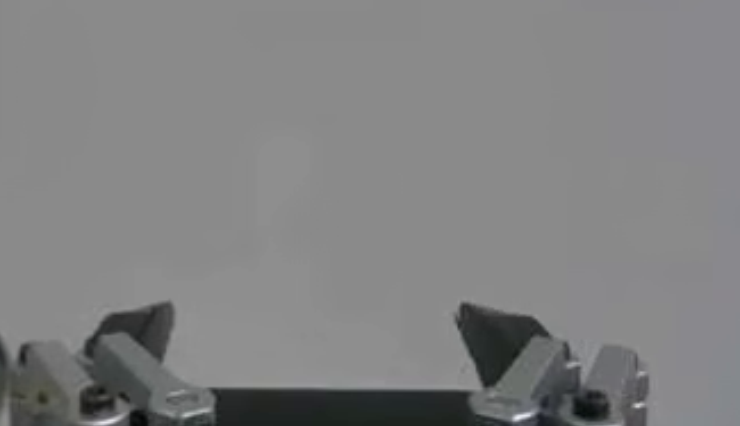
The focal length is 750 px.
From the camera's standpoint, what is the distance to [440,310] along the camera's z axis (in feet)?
1.547

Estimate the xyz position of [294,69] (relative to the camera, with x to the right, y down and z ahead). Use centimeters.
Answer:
(-5.1, -9.6, 49.0)

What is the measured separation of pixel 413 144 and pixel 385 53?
0.060 metres

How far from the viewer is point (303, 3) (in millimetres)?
485

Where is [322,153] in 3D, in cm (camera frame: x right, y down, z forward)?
(-3.3, -3.9, 48.8)

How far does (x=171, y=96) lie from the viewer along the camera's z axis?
20.76 inches

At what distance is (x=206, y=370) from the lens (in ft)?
1.763

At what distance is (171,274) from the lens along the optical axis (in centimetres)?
54.1

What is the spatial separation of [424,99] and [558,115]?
3.12 inches

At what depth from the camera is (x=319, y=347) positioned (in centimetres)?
50.3

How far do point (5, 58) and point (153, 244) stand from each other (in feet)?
0.696

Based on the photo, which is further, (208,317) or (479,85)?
(208,317)

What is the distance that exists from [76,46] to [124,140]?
0.088 metres

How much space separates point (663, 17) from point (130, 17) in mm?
362

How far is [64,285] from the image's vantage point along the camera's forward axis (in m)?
0.580

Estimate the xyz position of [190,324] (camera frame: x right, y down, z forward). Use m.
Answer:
(-0.132, 0.081, 0.540)

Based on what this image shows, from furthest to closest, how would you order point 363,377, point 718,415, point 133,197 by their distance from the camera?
point 133,197 > point 363,377 > point 718,415

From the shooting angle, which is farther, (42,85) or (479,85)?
(42,85)

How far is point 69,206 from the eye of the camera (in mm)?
572

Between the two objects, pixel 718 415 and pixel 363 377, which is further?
pixel 363 377

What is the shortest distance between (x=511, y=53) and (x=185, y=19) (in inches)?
9.12

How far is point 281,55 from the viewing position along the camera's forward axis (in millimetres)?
493

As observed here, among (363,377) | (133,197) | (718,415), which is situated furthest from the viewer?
(133,197)
